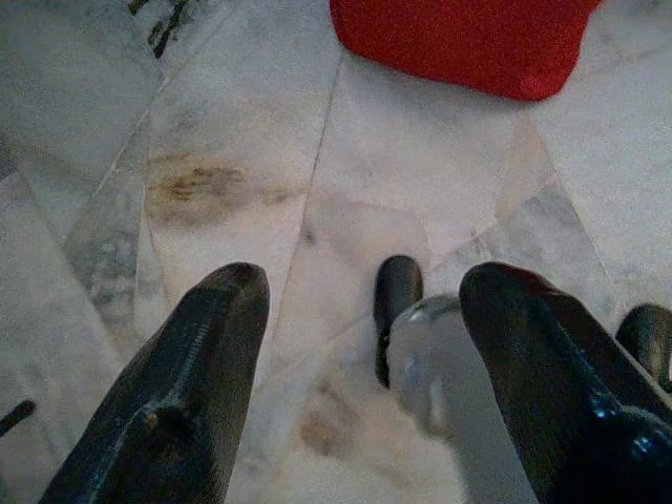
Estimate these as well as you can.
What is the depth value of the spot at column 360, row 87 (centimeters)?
Looks like 62.1 cm.
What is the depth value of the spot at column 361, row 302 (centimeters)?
Looks like 62.7 cm.
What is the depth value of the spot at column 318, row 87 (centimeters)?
Looks like 62.7 cm.
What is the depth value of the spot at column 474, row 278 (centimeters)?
Looks like 10.0 cm.
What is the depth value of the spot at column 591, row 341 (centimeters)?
Looks like 6.5 cm.
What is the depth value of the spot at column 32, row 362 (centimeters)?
Looks like 66.9 cm.
